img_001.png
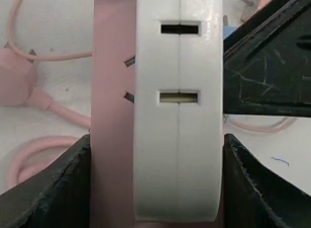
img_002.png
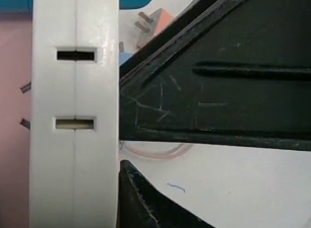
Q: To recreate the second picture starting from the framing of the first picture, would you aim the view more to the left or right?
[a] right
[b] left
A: [a] right
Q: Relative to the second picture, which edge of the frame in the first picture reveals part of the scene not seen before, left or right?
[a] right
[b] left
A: [b] left
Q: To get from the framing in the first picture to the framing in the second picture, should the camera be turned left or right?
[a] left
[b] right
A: [b] right
